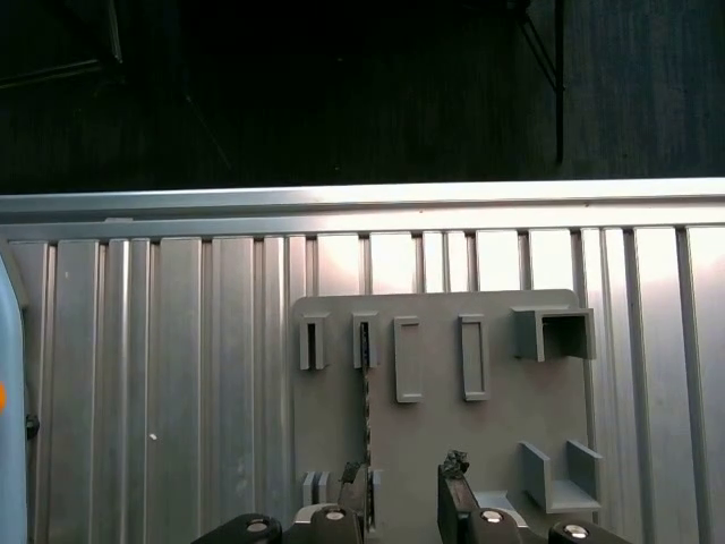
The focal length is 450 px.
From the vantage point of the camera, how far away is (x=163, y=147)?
3.808 ft

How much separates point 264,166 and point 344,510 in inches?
43.53

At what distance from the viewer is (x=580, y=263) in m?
0.337

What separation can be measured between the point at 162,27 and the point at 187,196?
43.72 inches

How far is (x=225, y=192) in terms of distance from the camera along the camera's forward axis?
339mm

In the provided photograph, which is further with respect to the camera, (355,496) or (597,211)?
(597,211)

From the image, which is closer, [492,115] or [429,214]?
[429,214]

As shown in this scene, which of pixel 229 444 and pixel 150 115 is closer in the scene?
pixel 229 444

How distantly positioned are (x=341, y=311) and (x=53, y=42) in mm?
1347

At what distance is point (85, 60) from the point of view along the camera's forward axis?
115.0 cm

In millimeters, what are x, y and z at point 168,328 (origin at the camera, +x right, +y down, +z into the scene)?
(-144, 37, 333)

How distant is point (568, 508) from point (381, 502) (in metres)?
0.120

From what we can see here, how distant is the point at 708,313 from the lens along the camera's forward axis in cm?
33.3

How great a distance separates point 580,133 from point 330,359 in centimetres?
109.3

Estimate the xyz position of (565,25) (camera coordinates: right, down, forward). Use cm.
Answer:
(54.2, -66.8, 117.4)

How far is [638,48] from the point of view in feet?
3.831

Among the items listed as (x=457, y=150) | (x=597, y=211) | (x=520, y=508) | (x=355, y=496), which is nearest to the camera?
(x=355, y=496)

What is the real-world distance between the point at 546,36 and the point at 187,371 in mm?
1201

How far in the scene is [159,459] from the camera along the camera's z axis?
32.7cm

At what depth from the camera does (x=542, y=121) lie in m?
1.144

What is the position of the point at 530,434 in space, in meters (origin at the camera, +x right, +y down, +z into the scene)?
(0.122, 0.112, 0.319)

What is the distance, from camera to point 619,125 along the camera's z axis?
114.3cm

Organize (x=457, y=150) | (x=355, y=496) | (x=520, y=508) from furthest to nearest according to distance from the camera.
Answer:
1. (x=457, y=150)
2. (x=520, y=508)
3. (x=355, y=496)
